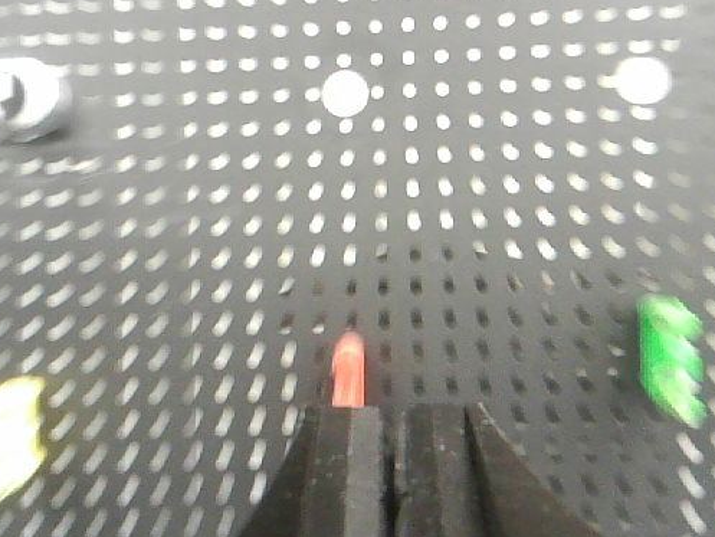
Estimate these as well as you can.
Input: Tell me if the spot at 269,107 is nearer to the camera than 80 cm.
Output: Yes.
Input: Estimate how far from the lens the spot at 439,478 is.
Output: It's 9.6 cm away.
Input: Estimate the real-world distance between the spot at 71,149 and the spot at 494,239.
Output: I'd say 21.1 cm.
Input: How far off is the spot at 432,39 from whoever took this picture?
Output: It's about 34.3 cm away.
Input: How far back from the lens is the spot at 158,25?
Output: 35.4 cm.
Input: Estimate the distance from the camera to the spot at 71,149.
Output: Depth: 35.9 cm.
